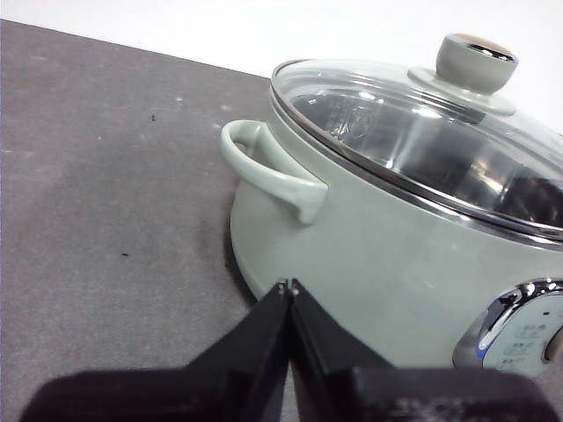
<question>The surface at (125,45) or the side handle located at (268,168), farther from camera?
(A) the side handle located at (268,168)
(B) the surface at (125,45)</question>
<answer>B</answer>
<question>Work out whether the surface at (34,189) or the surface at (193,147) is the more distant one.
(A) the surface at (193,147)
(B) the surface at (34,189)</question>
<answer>A</answer>
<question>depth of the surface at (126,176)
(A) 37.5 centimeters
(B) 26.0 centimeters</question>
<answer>A</answer>
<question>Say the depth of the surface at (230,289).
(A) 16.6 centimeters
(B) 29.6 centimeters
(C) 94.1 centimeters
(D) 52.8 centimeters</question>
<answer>B</answer>
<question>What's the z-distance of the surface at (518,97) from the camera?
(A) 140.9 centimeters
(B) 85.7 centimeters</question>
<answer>B</answer>
